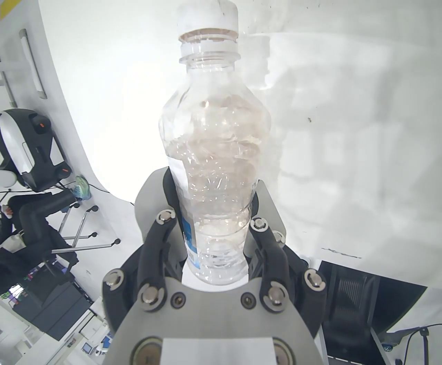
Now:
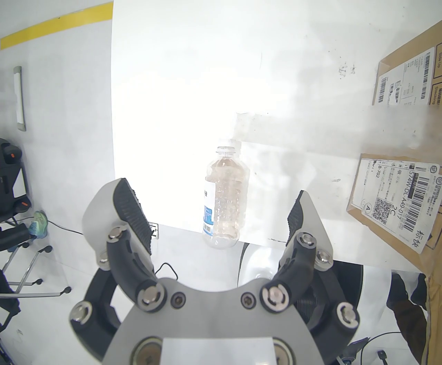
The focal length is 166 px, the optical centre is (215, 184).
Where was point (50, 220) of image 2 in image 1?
[90, 183]
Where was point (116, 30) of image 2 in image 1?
out of view
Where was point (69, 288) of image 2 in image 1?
[118, 240]
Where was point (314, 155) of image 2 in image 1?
out of view
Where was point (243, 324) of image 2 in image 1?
on the gripper
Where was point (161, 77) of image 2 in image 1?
out of view
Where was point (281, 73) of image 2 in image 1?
out of view
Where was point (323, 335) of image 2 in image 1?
on the gripper
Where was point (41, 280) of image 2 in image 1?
[96, 233]
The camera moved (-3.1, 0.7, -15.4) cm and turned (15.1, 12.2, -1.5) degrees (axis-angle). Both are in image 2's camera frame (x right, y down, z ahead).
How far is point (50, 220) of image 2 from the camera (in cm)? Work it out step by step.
Same point in image 1: (90, 183)
Lens distortion: too large to triangulate
Estimated depth ≈ 130.5 cm
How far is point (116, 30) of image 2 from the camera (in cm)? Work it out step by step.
Same point in image 1: out of view, so can't triangulate
Estimated depth ≈ 28.7 cm
